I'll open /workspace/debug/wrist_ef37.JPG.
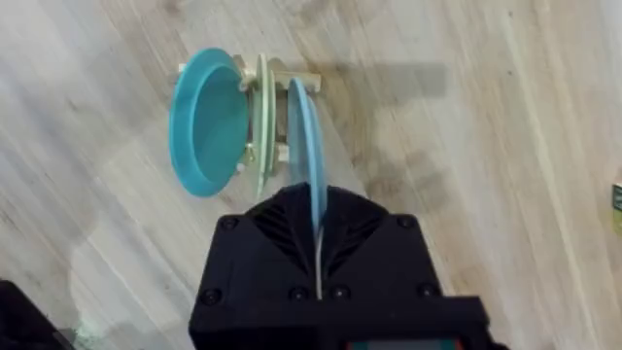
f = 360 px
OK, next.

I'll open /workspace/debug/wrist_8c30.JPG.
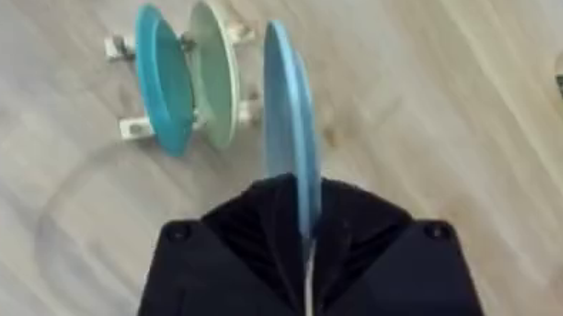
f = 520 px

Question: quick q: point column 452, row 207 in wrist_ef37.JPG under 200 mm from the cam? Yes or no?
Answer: No.

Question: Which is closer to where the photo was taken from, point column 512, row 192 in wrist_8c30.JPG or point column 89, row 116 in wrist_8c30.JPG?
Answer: Point column 89, row 116 in wrist_8c30.JPG.

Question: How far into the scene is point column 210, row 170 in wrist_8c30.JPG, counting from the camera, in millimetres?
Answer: ~481 mm.

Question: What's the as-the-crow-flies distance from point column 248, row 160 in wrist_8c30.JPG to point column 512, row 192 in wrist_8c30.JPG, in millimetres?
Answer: ~298 mm.

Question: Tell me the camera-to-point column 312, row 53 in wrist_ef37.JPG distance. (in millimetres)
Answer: ~329 mm.

